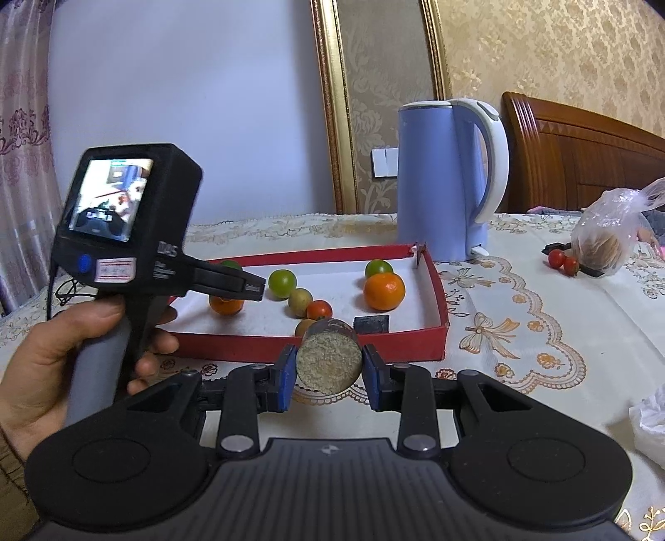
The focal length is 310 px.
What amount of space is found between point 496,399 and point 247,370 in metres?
0.075

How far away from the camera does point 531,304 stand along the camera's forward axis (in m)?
0.296

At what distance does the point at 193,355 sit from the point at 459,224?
37.0 cm

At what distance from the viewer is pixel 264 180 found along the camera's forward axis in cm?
102.6

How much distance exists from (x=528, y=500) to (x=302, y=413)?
0.654ft

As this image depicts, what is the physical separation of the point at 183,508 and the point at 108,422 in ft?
0.106

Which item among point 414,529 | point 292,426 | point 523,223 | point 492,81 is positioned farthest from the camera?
point 492,81

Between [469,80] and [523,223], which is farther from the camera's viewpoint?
[469,80]

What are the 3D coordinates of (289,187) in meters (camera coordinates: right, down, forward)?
(-0.131, -0.310, 1.036)

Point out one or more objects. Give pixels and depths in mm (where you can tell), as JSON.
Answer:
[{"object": "plastic bag", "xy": [607, 233]}, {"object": "dark block", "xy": [371, 323], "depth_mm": 252}, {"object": "grey cylinder", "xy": [328, 360], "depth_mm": 126}, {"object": "blue kettle", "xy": [445, 179], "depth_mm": 386}]

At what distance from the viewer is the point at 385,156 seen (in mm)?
902

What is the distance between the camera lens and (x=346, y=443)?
5.7cm

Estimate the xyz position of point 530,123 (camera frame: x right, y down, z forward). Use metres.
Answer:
(0.695, -0.529, 0.807)

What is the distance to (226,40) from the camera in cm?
81.7

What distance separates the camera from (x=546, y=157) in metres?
0.825

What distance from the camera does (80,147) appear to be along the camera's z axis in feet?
3.039

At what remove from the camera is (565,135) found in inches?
31.81

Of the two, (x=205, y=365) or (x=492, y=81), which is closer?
(x=205, y=365)
